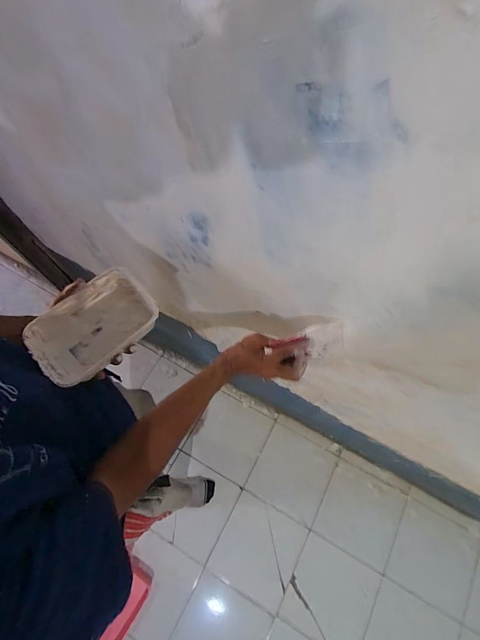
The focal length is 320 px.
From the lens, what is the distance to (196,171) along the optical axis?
0.35 meters

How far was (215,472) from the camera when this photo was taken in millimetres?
1336

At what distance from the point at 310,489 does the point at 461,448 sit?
74.0 centimetres

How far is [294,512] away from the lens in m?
1.26

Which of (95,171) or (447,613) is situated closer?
(95,171)

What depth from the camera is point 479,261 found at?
0.27 meters

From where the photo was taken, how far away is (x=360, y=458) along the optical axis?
1.35 meters

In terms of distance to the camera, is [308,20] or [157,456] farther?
[157,456]

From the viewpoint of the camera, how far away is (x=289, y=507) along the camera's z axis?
4.170 ft

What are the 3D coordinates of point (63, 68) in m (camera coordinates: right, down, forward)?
(-0.181, -0.258, 0.327)

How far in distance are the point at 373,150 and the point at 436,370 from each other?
34.7 cm

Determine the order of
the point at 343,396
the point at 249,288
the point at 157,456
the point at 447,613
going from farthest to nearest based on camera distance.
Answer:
the point at 447,613 > the point at 343,396 > the point at 249,288 > the point at 157,456

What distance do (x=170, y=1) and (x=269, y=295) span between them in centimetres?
35.6

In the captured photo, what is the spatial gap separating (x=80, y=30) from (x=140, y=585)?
148.3 centimetres

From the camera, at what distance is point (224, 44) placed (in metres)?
0.22

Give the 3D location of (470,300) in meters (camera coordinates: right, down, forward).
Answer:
(0.224, -0.019, 0.310)

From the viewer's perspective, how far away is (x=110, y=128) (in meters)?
0.36

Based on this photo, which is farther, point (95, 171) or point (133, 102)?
point (95, 171)

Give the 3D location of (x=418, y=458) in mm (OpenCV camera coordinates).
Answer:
(501, 391, 895)

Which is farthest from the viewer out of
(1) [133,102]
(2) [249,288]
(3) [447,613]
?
(3) [447,613]

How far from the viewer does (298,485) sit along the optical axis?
1.29 meters

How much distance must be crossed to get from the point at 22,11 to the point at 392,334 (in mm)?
527

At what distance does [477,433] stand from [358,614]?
1026mm
